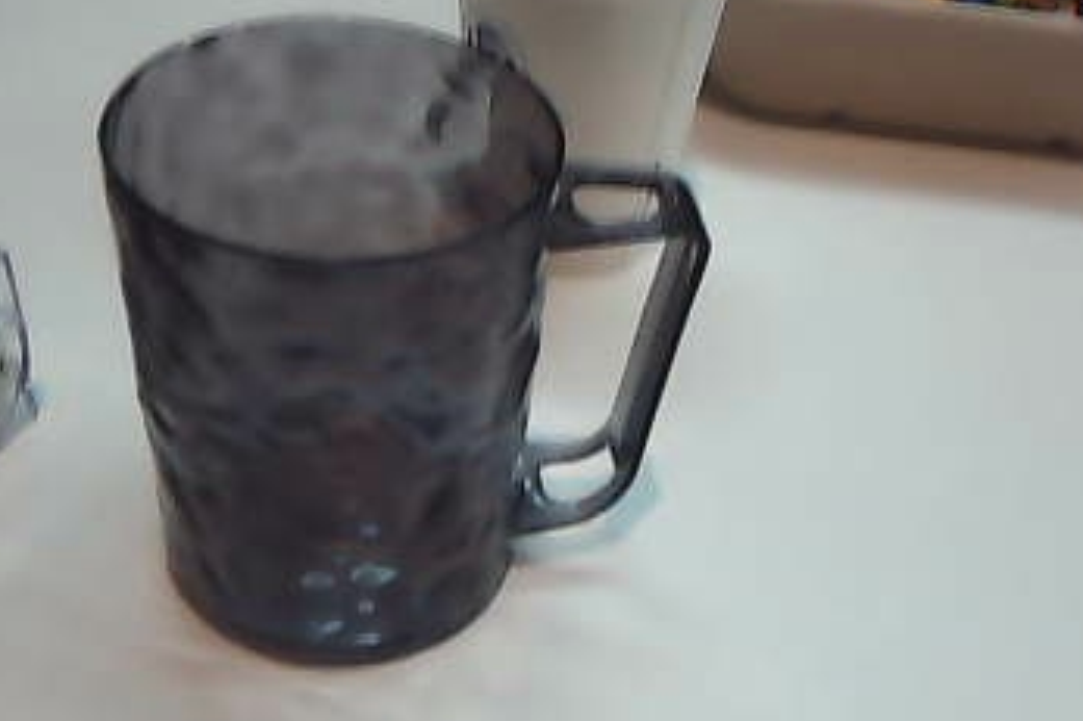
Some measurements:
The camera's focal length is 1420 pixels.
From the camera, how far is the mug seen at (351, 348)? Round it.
22 centimetres
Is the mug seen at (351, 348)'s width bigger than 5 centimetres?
yes
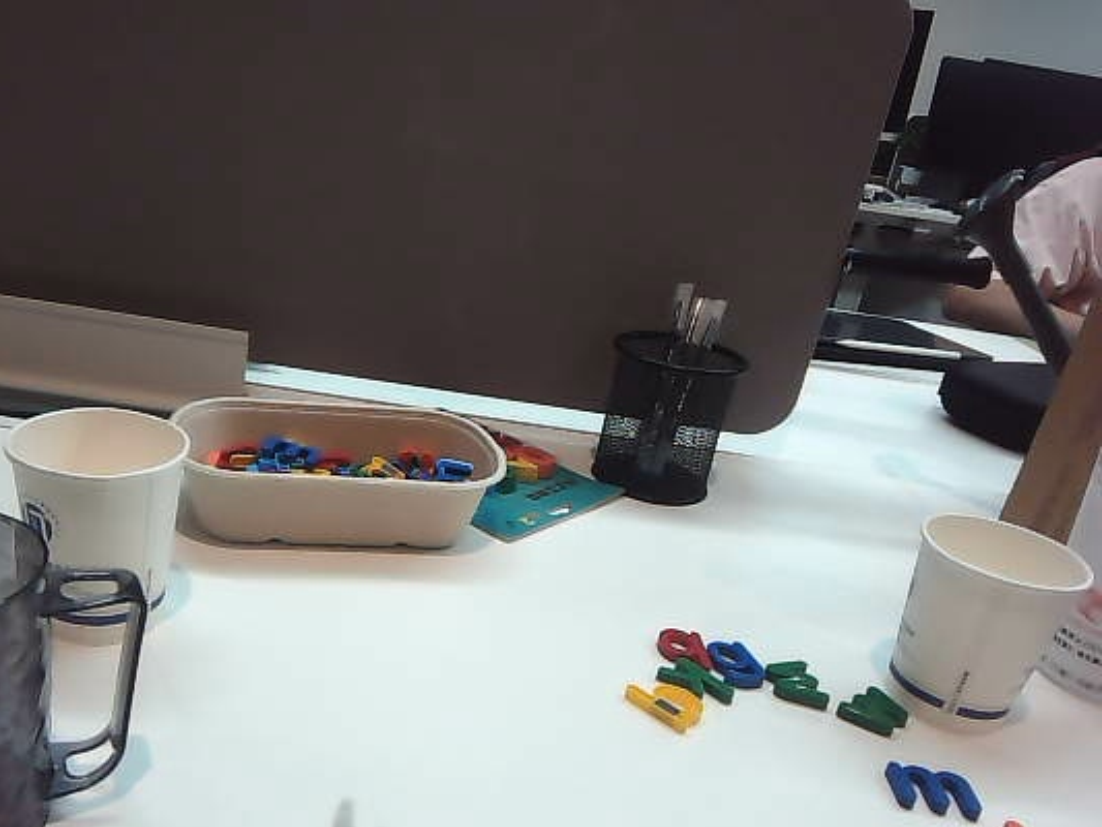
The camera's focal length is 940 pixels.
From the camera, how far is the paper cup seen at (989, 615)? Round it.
41 centimetres
